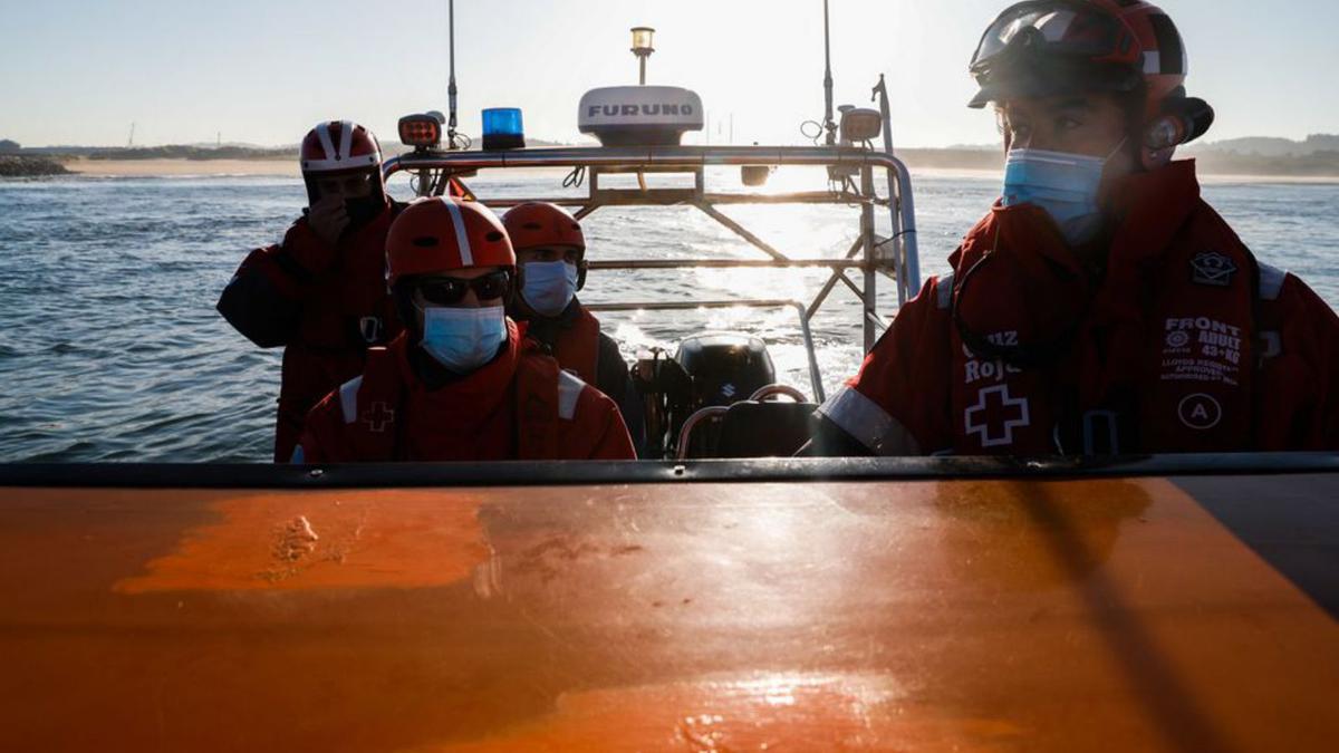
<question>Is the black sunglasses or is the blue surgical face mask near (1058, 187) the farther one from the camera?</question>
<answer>the black sunglasses</answer>
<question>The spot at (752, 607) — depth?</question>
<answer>125 cm</answer>
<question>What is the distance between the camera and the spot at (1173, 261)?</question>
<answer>173 cm</answer>
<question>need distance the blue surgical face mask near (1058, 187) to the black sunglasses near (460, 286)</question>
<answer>88 cm</answer>
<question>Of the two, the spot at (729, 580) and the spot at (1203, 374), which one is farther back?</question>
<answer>the spot at (1203, 374)</answer>
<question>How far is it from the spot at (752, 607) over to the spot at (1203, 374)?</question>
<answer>73 cm</answer>
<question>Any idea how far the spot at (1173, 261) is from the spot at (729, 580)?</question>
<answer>79 cm</answer>
